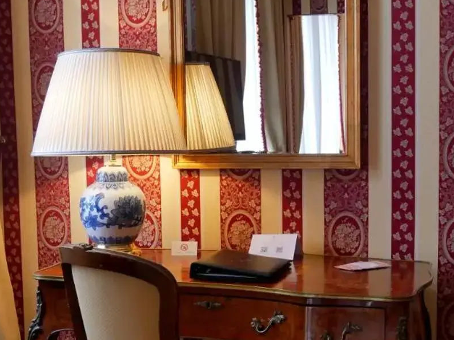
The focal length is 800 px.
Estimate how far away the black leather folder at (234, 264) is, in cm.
226.4
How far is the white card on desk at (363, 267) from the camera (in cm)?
240.4
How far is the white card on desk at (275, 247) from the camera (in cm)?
255.1
